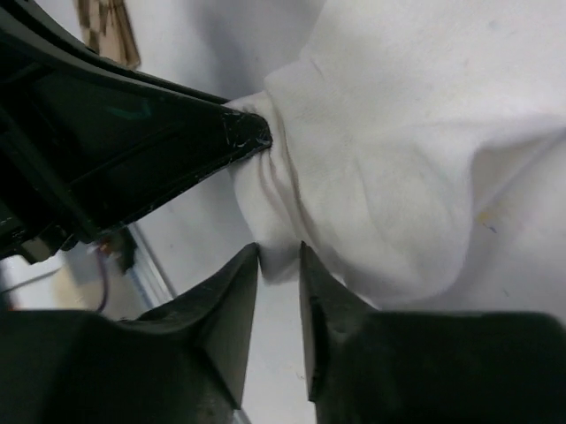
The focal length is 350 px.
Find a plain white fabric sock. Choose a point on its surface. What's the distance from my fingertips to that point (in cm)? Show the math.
Where the fingertips would meet: pixel (277, 253), depth ~ 14.9 cm
Plain white fabric sock: pixel (413, 105), depth ~ 10.9 cm
Forward = object depth - fingertip depth = 10.9 - 14.9 = -4.0 cm
Right of the fingertips ~ 4.4 cm
Down from the fingertips ~ -5.2 cm
Distance = sqrt(forward**2 + right**2 + down**2) = sqrt((-4.0)**2 + 4.4**2 + (-5.2)**2) = 7.9 cm
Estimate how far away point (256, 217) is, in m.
0.146
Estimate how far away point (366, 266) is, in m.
0.129
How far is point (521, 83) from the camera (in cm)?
9.0
